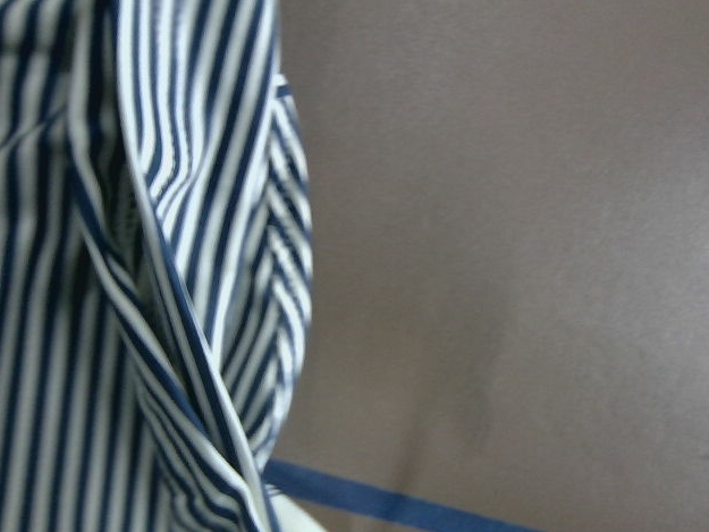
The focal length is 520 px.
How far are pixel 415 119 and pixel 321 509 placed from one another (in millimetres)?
126

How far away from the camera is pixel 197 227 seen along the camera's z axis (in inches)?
5.32

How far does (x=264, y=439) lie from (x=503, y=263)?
0.318 feet

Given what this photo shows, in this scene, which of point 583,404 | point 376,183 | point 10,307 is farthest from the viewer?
point 583,404

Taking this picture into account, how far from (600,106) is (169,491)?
0.620 feet

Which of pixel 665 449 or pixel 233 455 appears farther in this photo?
pixel 665 449

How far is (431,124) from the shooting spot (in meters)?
0.17

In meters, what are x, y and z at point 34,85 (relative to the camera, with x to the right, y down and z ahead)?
(-0.075, -0.042, 0.122)

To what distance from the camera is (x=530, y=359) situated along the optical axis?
0.609ft

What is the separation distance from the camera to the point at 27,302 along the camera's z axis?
5.15 inches

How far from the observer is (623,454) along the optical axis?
20.1 cm

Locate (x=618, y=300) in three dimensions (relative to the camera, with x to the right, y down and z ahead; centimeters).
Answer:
(9.9, 1.3, 19.6)

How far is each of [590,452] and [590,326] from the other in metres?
0.05

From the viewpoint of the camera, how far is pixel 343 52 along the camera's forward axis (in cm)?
15.9

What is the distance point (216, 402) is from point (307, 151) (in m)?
0.08

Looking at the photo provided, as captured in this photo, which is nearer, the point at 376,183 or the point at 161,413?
the point at 161,413

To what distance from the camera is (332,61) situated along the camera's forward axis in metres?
0.16

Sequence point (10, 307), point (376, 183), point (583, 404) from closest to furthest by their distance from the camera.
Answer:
point (10, 307) < point (376, 183) < point (583, 404)

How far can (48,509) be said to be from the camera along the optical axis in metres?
0.13

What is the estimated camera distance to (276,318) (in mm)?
145

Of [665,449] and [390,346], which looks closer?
[390,346]

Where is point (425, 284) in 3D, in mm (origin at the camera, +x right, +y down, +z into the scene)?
(23, 6, 172)

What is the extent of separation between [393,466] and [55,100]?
0.14m
